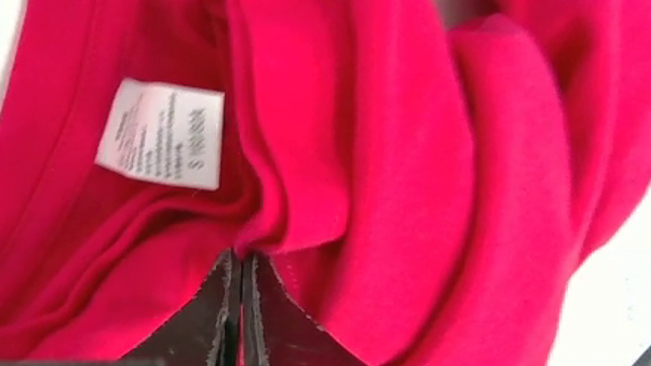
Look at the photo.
Taking depth into account, what's the distance between the white label at (162, 134) and the red fabric at (275, 221)?
Answer: Around 3.5 cm
Hey, how wide's the white label?
Answer: Around 2.5 cm
